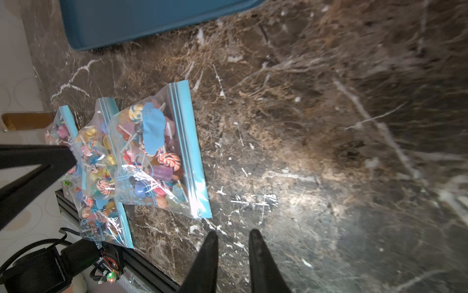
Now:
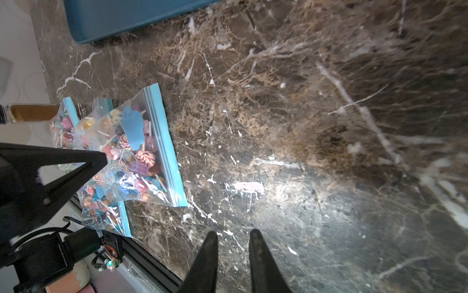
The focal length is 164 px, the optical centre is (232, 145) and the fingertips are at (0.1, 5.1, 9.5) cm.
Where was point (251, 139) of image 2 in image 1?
[264, 152]
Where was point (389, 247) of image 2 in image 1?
[407, 260]
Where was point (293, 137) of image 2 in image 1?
[308, 151]
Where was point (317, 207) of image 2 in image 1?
[333, 220]
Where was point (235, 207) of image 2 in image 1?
[246, 219]
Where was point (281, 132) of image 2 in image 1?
[295, 146]
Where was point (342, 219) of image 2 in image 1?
[359, 232]
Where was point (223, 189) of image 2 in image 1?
[234, 201]
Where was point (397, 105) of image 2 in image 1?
[416, 122]
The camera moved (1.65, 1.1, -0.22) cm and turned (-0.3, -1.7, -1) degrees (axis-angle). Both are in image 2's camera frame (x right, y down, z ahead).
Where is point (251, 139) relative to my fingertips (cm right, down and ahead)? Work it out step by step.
Same point in image 1: (264, 152)
Lens distortion: small
Without the rotation = (264, 152) rotated by (0.3, 1.7, 1) degrees = (269, 152)
Shift in x = 269 - 251 = 18 px
Pixels from centre = 269 - 232 = 37 px
Depth = (focal length * move right - pixels from centre * move ahead) / shift = (164 * 1.65 - 37 * (-0.22)) / 18 = (270.6 - (-8.14)) / 18 = 278.74 / 18 = 15.5 cm
Right of the camera = (x - centre x) * depth / focal length = (251 - 232) * 15.5 / 164 = 1.8 cm
Down from the camera = (y - centre y) * depth / focal length = (139 - 145) * 15.5 / 164 = -0.6 cm
From the fingertips = (right, down, depth) - fingertips = (1.8, -0.6, 15.5) - (0.1, 5.1, 9.5) = (1.7, -5.7, 6.0) cm
Would the fingertips close on that exact spot? no
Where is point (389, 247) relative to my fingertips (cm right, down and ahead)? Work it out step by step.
Same point in image 1: (407, 260)
Lens distortion: small
Without the rotation = (407, 260) rotated by (0.3, 1.7, 1) degrees = (415, 266)
Shift in x = 415 - 389 = 26 px
Pixels from centre = 415 - 232 = 183 px
Depth = (focal length * move right - pixels from centre * move ahead) / shift = (164 * 1.65 - 183 * (-0.22)) / 26 = (270.6 - (-40.26)) / 26 = 310.86 / 26 = 12.0 cm
Right of the camera: about 11.5 cm
Down from the camera: about 7.0 cm
From the fingertips = (right, down, depth) - fingertips = (11.5, 7.0, 12.0) - (0.1, 5.1, 9.5) = (11.4, 1.9, 2.5) cm
Would the fingertips close on that exact spot? no
